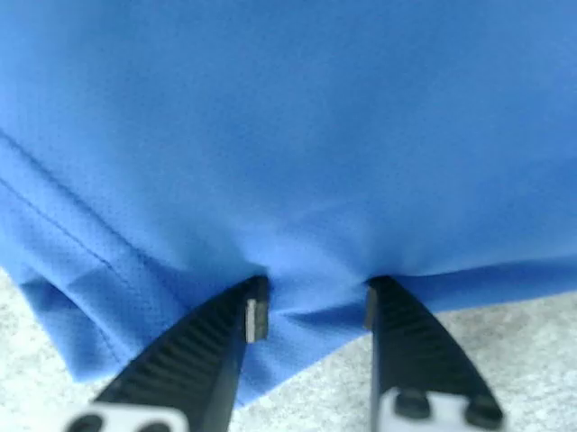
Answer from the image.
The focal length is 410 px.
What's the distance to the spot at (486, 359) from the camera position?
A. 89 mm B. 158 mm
B
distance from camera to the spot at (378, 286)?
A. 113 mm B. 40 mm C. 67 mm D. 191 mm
A
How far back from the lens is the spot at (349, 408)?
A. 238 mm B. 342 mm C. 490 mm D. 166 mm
D
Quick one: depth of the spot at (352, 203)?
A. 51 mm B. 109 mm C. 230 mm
B
